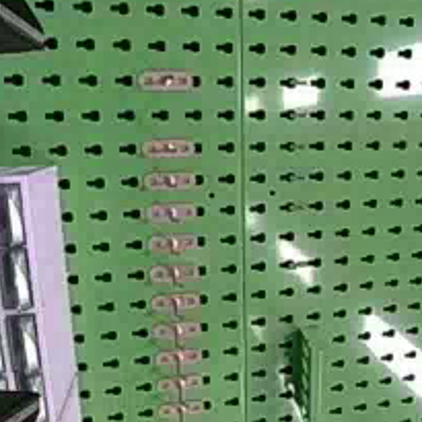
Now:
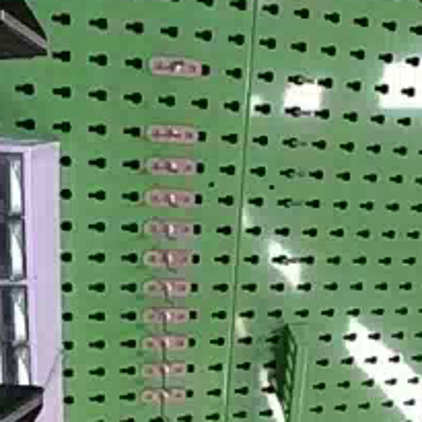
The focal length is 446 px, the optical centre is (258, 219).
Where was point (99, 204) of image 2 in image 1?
[101, 225]
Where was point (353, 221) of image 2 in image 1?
[357, 220]
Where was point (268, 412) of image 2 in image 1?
[288, 418]
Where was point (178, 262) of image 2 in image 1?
[184, 276]
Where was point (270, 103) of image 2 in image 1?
[264, 109]
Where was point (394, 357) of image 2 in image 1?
[410, 352]
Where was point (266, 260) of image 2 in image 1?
[273, 266]
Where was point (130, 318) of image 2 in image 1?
[142, 334]
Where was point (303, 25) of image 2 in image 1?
[291, 28]
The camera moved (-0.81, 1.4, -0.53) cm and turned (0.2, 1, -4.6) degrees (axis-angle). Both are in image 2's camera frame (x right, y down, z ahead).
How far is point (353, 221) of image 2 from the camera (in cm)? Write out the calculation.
Same point in image 1: (357, 220)
Lens distortion: small
Without the rotation = (357, 220) rotated by (-0.2, -1, 4.6) degrees = (348, 229)
Shift in y = 229 - 221 = 8 px, too small to triangulate
Estimated depth: about 77.9 cm
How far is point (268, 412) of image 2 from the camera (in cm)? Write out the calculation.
Same point in image 1: (288, 418)
Lens distortion: small
Without the rotation = (288, 418) rotated by (-0.2, -1, 4.6) degrees = (264, 421)
Shift in y = 421 - 412 = 9 px, too small to triangulate
Estimated depth: about 84.5 cm
